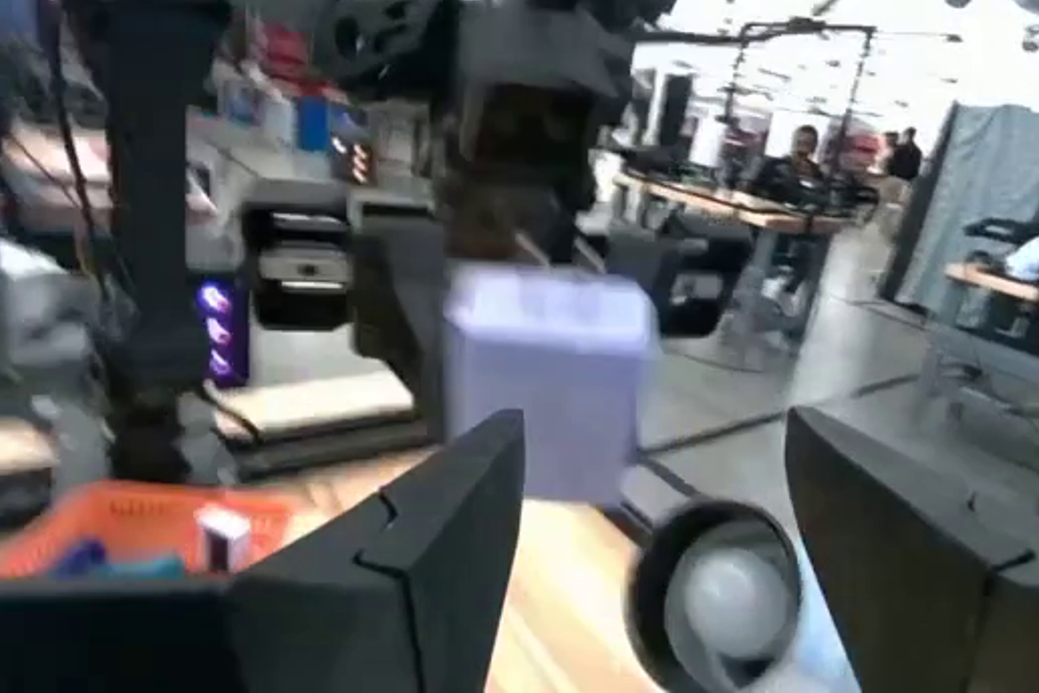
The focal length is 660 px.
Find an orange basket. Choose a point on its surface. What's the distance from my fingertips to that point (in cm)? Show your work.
Where the fingertips would meet: pixel (664, 436), depth ≈ 10.9 cm
Orange basket: pixel (131, 514), depth ≈ 48.7 cm
Forward = object depth - fingertip depth = 48.7 - 10.9 = 37.8 cm
Right of the fingertips ≈ -36.3 cm
Down from the fingertips ≈ 12.4 cm
Distance = √(forward² + right² + down²) = √(37.8² + (-36.3)² + 12.4²) = 53.9 cm
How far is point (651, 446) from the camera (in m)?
2.59
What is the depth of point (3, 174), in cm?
139.9
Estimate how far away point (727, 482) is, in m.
2.42
